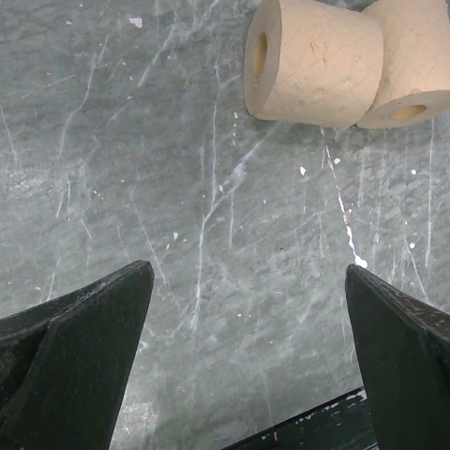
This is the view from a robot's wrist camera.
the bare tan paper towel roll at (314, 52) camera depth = 32 centimetres
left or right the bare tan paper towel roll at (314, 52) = right
